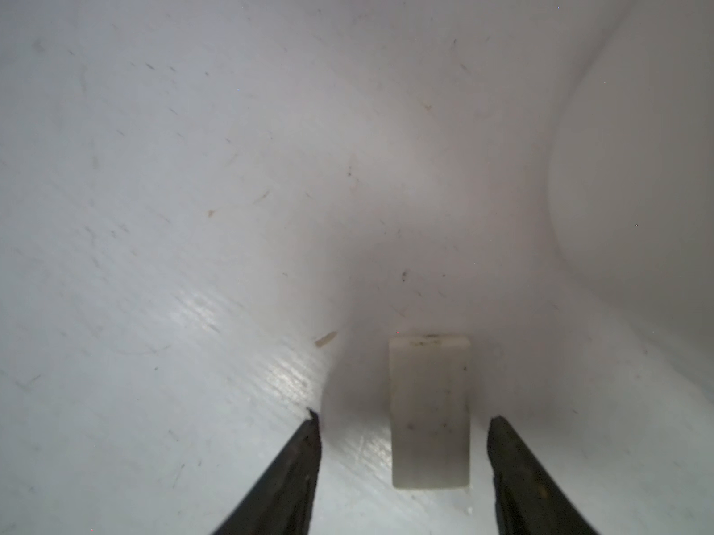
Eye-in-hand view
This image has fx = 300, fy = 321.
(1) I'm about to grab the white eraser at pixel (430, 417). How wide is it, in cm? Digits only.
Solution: 2.4
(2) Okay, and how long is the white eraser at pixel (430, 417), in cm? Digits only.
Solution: 4.6
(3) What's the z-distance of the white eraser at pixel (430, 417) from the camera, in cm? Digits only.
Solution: 9.3
